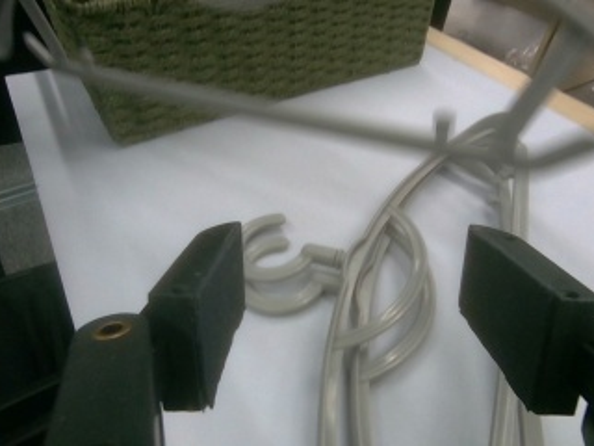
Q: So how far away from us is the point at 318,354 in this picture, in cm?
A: Its depth is about 24.2 cm.
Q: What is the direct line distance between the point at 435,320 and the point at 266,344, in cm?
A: Around 10.9 cm.
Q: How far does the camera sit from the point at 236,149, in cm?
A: Estimated at 37.4 cm.
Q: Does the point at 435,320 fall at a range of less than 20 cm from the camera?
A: no
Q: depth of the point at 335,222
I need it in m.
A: I'd say 0.315 m.
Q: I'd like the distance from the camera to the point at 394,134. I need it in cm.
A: The depth is 38.2 cm.
